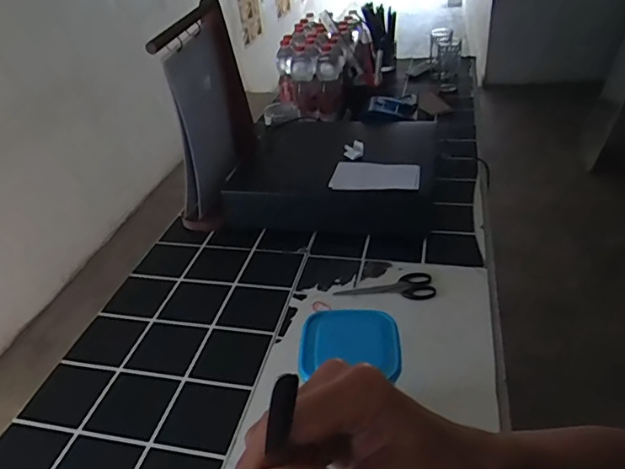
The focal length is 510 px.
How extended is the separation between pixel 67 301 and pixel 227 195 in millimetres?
1685

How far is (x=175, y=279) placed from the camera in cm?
84.9

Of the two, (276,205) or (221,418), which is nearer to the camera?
(221,418)

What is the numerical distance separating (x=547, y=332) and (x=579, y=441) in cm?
161.7

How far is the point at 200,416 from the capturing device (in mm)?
638

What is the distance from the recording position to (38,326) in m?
2.174

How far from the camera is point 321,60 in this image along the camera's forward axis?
1.269 meters

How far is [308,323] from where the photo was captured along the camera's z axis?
0.532m

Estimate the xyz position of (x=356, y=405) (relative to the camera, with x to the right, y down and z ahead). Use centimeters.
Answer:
(1.9, 7.5, 22.5)

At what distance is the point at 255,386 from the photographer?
65.4 centimetres

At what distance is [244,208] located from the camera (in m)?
0.942

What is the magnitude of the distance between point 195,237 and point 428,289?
1.449 feet

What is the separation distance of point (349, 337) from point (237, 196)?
47.6 cm

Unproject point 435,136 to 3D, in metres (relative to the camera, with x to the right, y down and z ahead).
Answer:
(0.268, -0.212, 1.111)

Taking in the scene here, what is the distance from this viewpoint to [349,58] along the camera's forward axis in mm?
1258

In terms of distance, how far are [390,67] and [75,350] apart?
1173 mm

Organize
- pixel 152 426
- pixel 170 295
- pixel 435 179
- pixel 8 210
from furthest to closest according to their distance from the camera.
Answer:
1. pixel 8 210
2. pixel 435 179
3. pixel 170 295
4. pixel 152 426

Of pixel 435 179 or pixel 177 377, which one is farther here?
pixel 435 179

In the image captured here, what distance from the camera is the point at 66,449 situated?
0.610 metres

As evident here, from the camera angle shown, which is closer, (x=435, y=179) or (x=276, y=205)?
(x=276, y=205)

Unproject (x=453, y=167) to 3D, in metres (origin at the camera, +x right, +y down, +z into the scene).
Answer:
(0.296, -0.142, 1.077)

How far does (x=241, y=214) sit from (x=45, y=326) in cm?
163.6

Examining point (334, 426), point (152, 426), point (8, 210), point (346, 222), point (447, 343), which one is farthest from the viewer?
point (8, 210)
